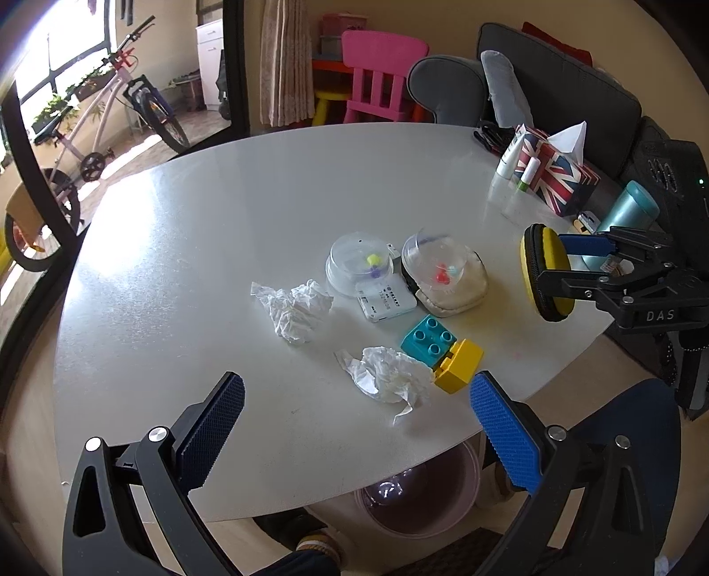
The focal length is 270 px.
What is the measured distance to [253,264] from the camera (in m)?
0.252

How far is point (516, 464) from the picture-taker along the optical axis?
2.56 inches

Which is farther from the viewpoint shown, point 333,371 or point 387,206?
point 387,206

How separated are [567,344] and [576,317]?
0.051m

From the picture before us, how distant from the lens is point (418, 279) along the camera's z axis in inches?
9.12

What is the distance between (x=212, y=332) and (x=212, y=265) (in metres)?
0.077

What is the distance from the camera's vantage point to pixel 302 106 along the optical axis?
1111 millimetres

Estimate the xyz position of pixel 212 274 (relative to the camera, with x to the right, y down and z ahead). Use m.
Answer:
(-0.145, -0.026, 0.242)

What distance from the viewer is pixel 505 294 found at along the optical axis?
0.853 ft

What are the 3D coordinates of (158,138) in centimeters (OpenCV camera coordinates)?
(-148.8, -120.7, 134.9)

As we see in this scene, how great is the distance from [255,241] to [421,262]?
0.558 ft

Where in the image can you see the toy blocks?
(443,352)

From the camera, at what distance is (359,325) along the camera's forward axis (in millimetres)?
227

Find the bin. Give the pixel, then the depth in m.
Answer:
[420, 496], 0.477 m

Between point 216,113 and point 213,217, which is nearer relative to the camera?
point 213,217

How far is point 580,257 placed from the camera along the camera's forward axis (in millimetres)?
316

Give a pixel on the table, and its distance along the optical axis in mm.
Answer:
(266,195), 312 mm

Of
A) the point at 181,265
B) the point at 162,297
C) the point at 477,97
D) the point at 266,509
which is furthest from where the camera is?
the point at 477,97

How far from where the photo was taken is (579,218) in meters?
0.347

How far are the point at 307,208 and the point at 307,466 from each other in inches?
10.42
